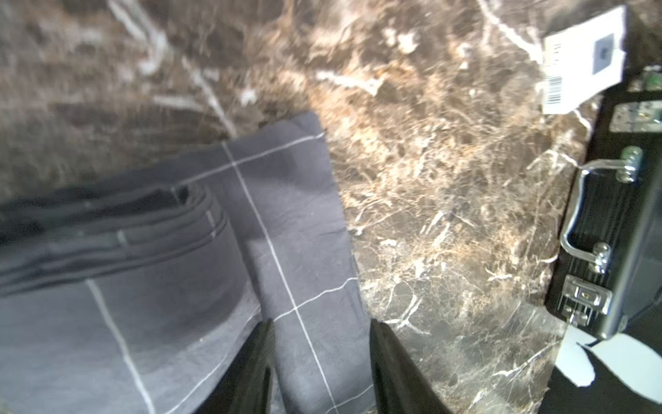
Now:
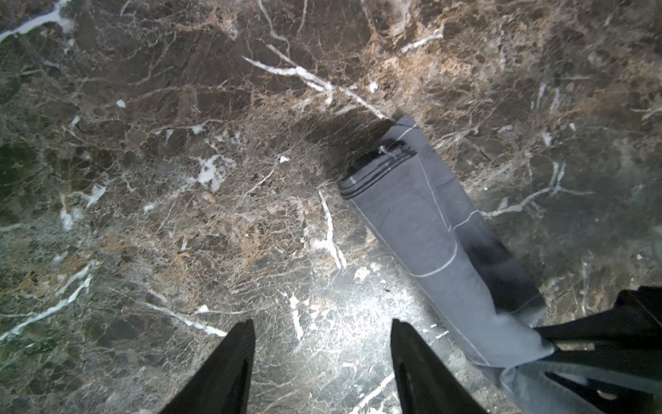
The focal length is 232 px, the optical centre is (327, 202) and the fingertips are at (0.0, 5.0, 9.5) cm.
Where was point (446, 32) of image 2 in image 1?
[381, 92]
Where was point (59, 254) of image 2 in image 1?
out of view
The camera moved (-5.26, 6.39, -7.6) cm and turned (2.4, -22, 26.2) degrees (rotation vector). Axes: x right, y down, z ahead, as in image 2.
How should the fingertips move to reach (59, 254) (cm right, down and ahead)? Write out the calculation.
Same point in image 1: out of view, so can't triangulate
Depth by eye ≈ 18.7 cm
Right of the camera ≈ -21.8 cm
Down from the camera ≈ 3.9 cm
Offset = (right, down, depth) − fingertips = (-21.8, 3.9, 18.7) − (0.0, 5.0, 9.5) = (-21.8, -1.1, 9.2) cm
Between the fingers? no
